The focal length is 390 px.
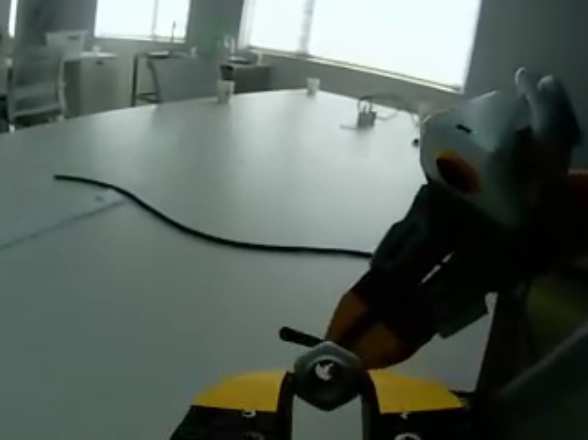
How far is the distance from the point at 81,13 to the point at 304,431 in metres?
5.852

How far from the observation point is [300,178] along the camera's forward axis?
0.812m

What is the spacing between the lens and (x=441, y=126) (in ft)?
0.589

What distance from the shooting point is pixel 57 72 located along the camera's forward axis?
2621 millimetres

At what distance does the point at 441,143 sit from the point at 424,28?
2541 mm

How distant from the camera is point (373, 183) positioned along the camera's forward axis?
0.843 meters

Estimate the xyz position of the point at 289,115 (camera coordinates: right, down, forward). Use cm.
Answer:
(-2.0, -38.4, 139.2)

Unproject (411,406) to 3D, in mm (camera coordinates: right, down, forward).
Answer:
(29, 47, 86)

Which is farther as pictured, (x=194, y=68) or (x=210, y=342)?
(x=194, y=68)

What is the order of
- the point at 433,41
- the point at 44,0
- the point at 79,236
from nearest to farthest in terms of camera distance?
1. the point at 79,236
2. the point at 433,41
3. the point at 44,0

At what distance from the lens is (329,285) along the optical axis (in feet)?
1.580

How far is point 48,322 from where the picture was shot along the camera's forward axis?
340 mm

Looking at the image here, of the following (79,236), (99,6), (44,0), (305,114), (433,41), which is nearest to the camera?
(79,236)

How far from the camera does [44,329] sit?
0.330m

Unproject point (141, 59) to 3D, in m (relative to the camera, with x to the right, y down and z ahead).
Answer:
(-1.462, -1.479, 3.202)

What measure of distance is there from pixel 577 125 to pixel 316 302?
1.152 ft

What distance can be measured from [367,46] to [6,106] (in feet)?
9.573

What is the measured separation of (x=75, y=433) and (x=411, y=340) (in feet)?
0.881

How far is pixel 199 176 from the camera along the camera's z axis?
753 millimetres

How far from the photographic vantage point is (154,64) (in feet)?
4.614

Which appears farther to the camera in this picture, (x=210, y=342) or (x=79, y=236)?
(x=79, y=236)

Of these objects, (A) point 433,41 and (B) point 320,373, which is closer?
(B) point 320,373

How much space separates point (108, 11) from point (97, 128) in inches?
164.78
